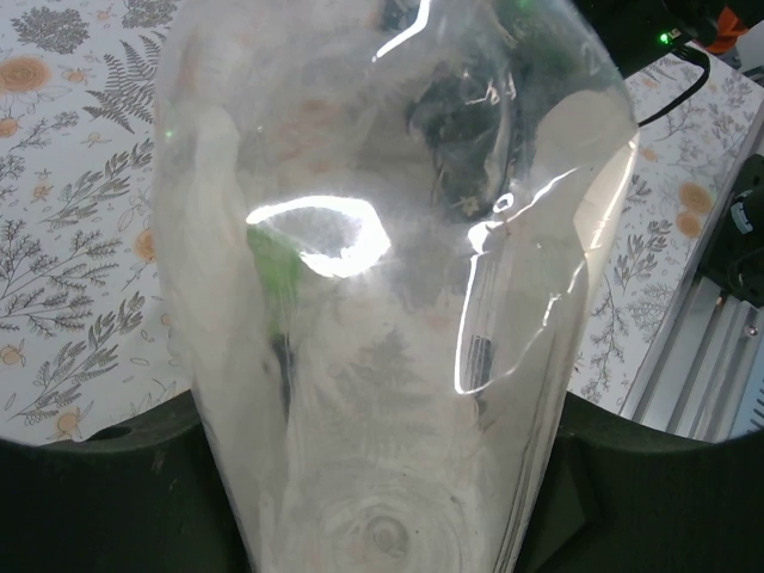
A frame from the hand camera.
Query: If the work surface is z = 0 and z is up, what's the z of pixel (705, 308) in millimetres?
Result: 0 millimeters
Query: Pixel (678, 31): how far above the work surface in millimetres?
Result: 217 millimeters
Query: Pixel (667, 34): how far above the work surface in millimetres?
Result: 214 millimeters
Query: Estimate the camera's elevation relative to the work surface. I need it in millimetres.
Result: 346 millimeters
